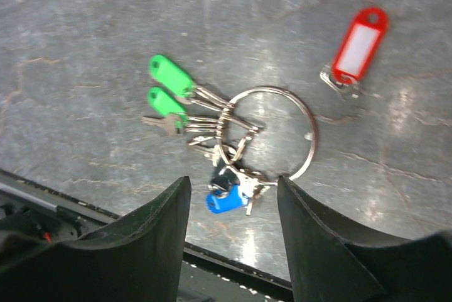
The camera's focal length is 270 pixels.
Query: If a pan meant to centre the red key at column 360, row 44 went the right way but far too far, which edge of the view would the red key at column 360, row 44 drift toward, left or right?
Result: left
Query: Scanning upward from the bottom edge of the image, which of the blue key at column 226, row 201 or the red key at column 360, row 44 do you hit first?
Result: the blue key
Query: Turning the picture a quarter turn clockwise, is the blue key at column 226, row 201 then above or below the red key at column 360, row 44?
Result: above
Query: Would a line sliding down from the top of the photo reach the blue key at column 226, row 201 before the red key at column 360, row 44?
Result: no
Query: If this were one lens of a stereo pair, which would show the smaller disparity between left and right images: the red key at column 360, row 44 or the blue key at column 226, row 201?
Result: the blue key
